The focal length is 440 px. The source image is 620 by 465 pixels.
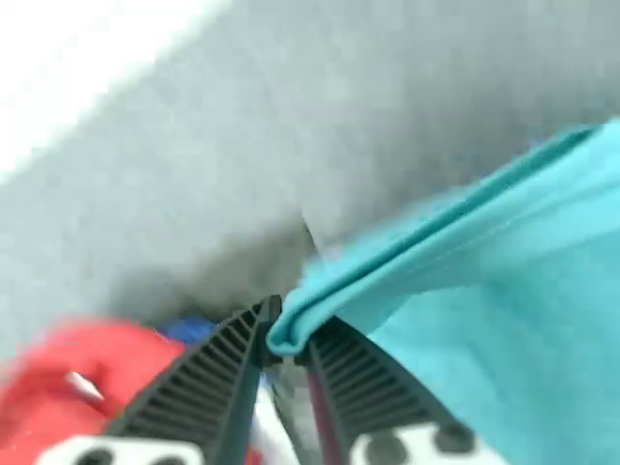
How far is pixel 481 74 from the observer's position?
318 millimetres

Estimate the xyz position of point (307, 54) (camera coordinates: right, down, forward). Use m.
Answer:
(0.000, -0.146, 0.360)

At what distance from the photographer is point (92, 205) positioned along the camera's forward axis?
397 millimetres

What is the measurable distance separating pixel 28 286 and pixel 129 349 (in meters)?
0.201

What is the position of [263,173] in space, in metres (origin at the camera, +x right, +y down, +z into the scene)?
(-0.036, -0.048, 0.353)

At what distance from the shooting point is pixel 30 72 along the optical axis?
0.402m

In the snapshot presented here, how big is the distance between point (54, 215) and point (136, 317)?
0.444 ft

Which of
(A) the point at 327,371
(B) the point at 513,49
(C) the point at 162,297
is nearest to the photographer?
(A) the point at 327,371

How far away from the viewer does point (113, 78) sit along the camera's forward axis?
41.4cm

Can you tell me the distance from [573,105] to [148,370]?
323 mm

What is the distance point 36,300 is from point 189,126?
0.685 feet

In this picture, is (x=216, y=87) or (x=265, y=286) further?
(x=216, y=87)

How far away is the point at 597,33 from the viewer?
0.299 meters

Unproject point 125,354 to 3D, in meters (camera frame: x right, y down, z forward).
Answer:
(-0.110, 0.073, 0.265)

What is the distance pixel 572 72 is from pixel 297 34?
0.208 metres

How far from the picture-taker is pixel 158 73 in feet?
1.314

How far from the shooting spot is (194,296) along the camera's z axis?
328 millimetres

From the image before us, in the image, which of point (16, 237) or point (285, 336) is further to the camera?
point (16, 237)

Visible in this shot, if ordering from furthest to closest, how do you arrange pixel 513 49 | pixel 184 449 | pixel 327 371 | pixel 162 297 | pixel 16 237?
pixel 16 237 → pixel 162 297 → pixel 513 49 → pixel 327 371 → pixel 184 449

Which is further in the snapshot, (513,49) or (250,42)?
(250,42)

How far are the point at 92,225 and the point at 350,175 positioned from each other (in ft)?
0.773

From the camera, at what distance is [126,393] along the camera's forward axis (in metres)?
0.257

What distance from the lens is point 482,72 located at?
0.318 metres
